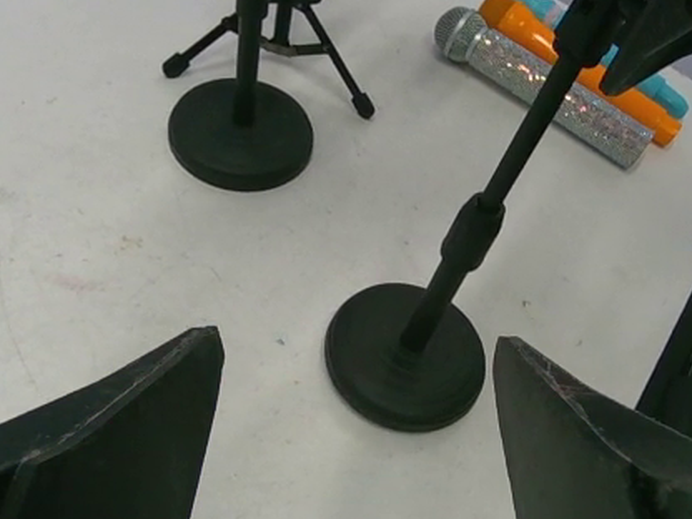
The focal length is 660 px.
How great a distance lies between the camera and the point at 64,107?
1.718ft

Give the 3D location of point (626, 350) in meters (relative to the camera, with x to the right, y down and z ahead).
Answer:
(0.215, 0.069, 0.489)

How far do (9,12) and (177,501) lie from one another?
1.905ft

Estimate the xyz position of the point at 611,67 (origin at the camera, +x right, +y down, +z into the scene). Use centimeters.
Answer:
(9.8, -7.1, 23.8)

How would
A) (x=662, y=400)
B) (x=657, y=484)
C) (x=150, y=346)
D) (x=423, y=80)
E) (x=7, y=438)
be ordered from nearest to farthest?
(x=657, y=484)
(x=7, y=438)
(x=150, y=346)
(x=662, y=400)
(x=423, y=80)

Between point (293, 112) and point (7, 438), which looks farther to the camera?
point (293, 112)

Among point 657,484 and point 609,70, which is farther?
point 609,70

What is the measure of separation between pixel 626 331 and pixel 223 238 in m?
0.316

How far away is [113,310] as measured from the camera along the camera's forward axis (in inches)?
16.98

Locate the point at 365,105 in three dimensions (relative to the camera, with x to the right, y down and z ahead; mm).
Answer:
(17, -134, 576)

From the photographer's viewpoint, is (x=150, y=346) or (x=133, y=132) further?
(x=133, y=132)

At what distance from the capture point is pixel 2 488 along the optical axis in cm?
6.7

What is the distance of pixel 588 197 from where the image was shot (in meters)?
0.579

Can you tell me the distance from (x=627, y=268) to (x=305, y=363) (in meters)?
0.290

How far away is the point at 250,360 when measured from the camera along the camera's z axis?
1.405 feet

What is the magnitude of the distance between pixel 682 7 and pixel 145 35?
1.605 feet

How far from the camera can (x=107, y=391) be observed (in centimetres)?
10.5

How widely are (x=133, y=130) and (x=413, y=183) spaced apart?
0.228 meters

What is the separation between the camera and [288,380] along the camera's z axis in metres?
0.425

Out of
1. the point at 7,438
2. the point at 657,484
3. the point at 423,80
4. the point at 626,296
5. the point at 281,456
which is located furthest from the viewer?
the point at 423,80

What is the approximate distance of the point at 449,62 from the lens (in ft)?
2.149

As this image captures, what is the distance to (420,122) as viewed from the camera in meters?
0.594

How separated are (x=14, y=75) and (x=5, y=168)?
0.100 meters
